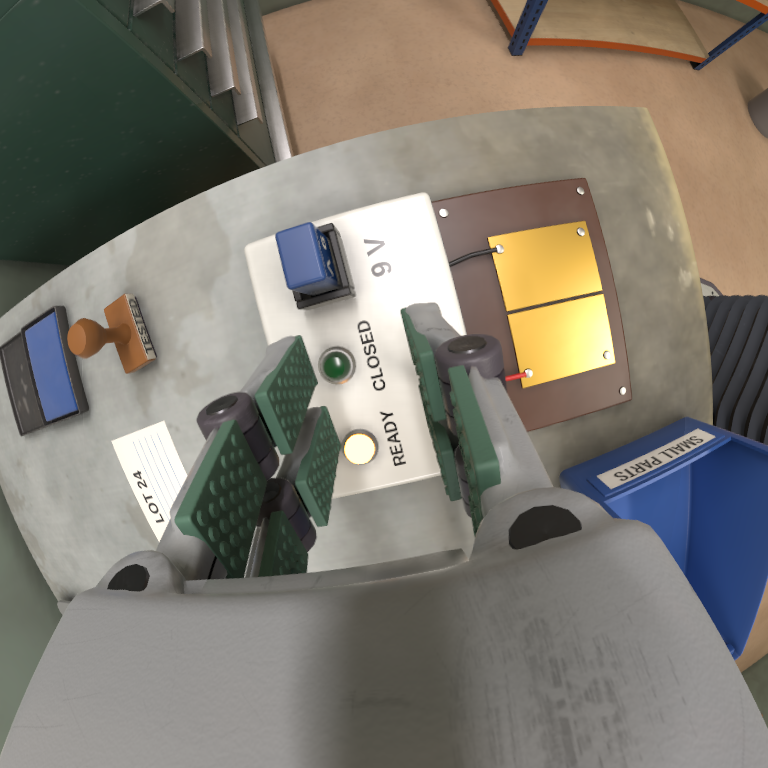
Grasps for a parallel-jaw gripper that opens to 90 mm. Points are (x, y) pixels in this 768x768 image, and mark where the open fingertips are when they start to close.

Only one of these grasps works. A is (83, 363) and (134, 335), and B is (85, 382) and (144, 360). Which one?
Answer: A

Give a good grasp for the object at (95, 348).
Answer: [[92, 313], [107, 363]]

